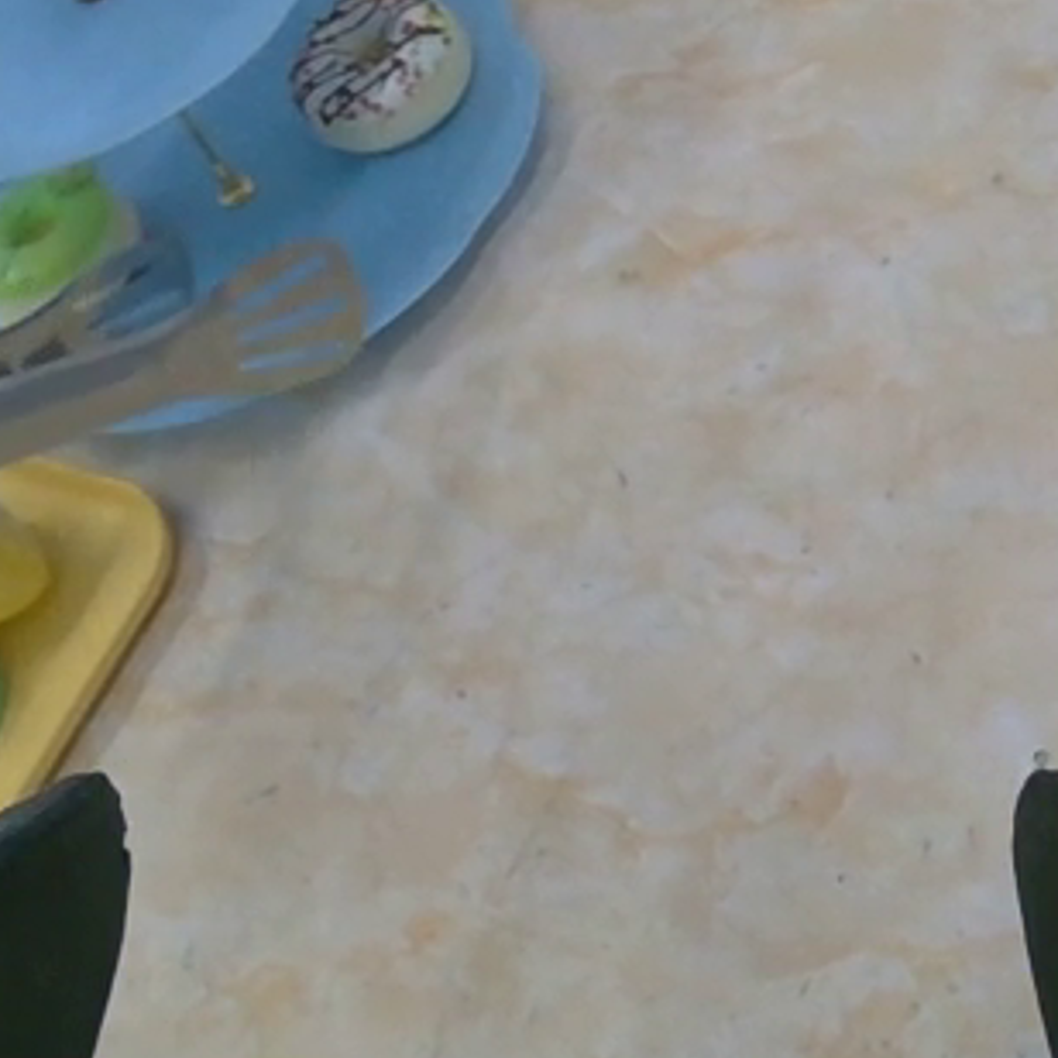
Sliding the green donut located at <42, 231> over to the yellow tray located at <111, 547> would move it in the image in this vertical direction: down.
Measured against the yellow tray located at <111, 547>, the chocolate donut located at <376, 63> falls to the right in the image.
Carrying the chocolate donut located at <376, 63> to the green donut located at <42, 231> means a horizontal move to the left in the frame.
Vertical direction in the photo, the chocolate donut located at <376, 63> to the yellow tray located at <111, 547>: down.
